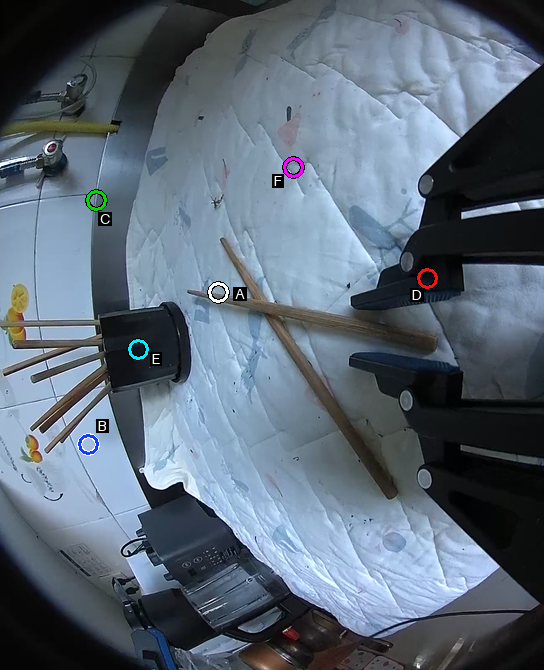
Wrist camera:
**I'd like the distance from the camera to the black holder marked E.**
10.5 inches

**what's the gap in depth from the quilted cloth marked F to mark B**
8.1 inches

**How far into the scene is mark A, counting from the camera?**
9.2 inches

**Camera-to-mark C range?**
10.7 inches

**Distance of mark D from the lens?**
2.6 inches

